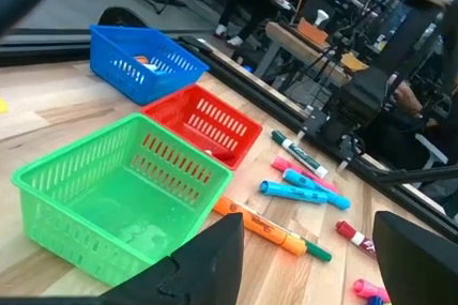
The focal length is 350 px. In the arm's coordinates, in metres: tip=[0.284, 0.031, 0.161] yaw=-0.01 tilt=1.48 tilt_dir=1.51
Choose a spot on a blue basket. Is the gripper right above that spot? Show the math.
Blue basket: pixel (120, 67)
Where the gripper would land: below the image
Error right in the image ≈ -0.185 m
Error up in the image ≈ 0.364 m
Image right, in the arm's axes = (cos(yaw), sin(yaw)) = (cos(-0.01), sin(-0.01)) = (1.000, -0.010)
Image up, in the arm's axes = (-sin(yaw), cos(yaw)) = (0.010, 1.000)
Move = error right · image right + error up · image up = -0.185 · (1.000, -0.010) + 0.364 · (0.010, 1.000) = (-0.181, 0.366) m
Target = tip + move = (0.284, 0.031) + (-0.181, 0.366) = (0.103, 0.397) m
Distance to move = √((-0.181)² + 0.366²) = 0.408 m
Lined up (within 0.02 m)? 0.408 ≥ 0.02, so no
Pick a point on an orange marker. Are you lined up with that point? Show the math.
Orange marker: pixel (293, 246)
Where the gripper would land: below the image
Error right in the image ≈ 0.093 m
Error up in the image ≈ 0.222 m
Image right, in the arm's axes = (cos(yaw), sin(yaw)) = (cos(-0.01), sin(-0.01)) = (1.000, -0.010)
Image up, in the arm's axes = (-sin(yaw), cos(yaw)) = (0.010, 1.000)
Move = error right · image right + error up · image up = 0.093 · (1.000, -0.010) + 0.222 · (0.010, 1.000) = (0.095, 0.221) m
Target = tip + move = (0.284, 0.031) + (0.095, 0.221) = (0.379, 0.252) m
Distance to move = √(0.095² + 0.221²) = 0.241 m
Lined up (within 0.02 m)? 0.241 ≥ 0.02, so no
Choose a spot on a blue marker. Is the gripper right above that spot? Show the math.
Blue marker: pixel (274, 188)
Where the gripper would land: below the image
Error right in the image ≈ 0.062 m
Error up in the image ≈ 0.315 m
Image right, in the arm's axes = (cos(yaw), sin(yaw)) = (cos(-0.01), sin(-0.01)) = (1.000, -0.010)
Image up, in the arm's axes = (-sin(yaw), cos(yaw)) = (0.010, 1.000)
Move = error right · image right + error up · image up = 0.062 · (1.000, -0.010) + 0.315 · (0.010, 1.000) = (0.065, 0.314) m
Target = tip + move = (0.284, 0.031) + (0.065, 0.314) = (0.349, 0.345) m
Distance to move = √(0.065² + 0.314²) = 0.321 m
Lined up (within 0.02 m)? 0.321 ≥ 0.02, so no
